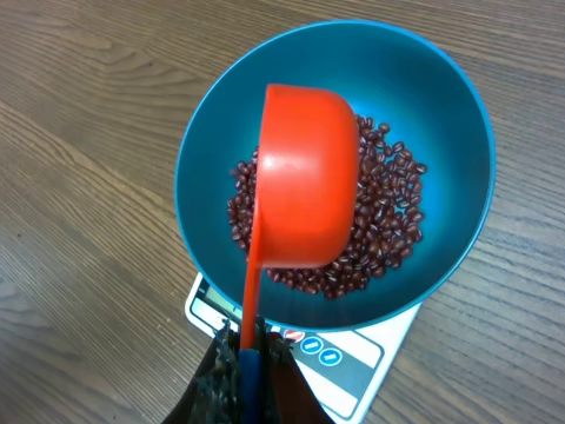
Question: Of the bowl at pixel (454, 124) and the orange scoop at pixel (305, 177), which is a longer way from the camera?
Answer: the bowl

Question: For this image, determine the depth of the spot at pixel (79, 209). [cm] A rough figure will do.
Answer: approximately 38cm

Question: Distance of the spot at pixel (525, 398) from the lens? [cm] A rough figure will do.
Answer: approximately 24cm

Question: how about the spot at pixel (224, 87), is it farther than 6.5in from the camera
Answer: yes

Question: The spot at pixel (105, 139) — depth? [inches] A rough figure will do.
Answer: approximately 15in

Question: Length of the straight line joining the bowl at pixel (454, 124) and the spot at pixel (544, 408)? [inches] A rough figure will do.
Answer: approximately 7in

